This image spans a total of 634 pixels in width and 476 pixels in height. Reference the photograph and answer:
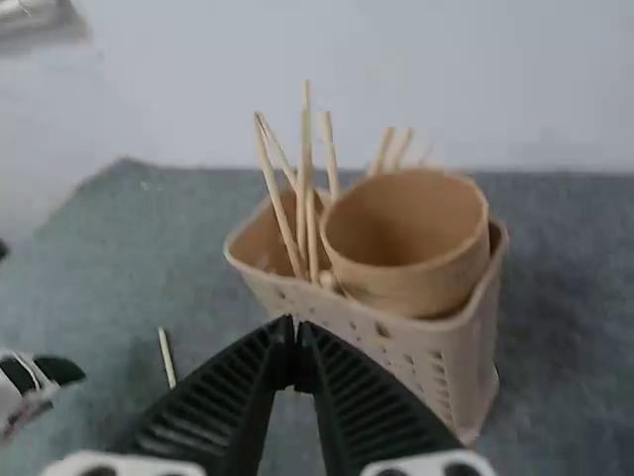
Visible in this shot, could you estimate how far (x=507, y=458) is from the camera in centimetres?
29.2

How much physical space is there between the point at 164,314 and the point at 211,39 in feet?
1.004

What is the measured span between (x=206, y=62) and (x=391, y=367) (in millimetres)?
423

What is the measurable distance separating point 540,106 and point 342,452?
17.07 inches

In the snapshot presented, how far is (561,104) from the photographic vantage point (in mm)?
418

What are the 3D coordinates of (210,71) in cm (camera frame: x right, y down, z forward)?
(-14.0, -20.0, 53.6)

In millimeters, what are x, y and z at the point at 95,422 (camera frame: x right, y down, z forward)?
(-202, 160, 391)

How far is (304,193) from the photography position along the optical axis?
291 millimetres

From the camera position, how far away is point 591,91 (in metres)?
0.400

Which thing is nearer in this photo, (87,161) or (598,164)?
(598,164)

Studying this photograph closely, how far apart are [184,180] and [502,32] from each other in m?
0.437

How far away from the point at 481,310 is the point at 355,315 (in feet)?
0.216

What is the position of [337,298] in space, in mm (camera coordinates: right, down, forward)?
(5, 33, 243)

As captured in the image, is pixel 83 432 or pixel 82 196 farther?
pixel 82 196

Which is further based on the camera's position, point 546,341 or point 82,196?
point 82,196

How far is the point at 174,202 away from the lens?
598 mm

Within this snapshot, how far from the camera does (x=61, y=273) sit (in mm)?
553

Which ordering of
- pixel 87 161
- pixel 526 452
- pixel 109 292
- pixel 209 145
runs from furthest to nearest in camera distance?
pixel 87 161 > pixel 209 145 > pixel 109 292 > pixel 526 452

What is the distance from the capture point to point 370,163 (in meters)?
0.556

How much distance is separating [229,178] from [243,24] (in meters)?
0.199

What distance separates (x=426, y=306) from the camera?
0.219 m

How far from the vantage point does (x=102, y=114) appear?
2.156 feet

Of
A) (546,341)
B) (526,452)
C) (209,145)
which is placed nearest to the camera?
(526,452)
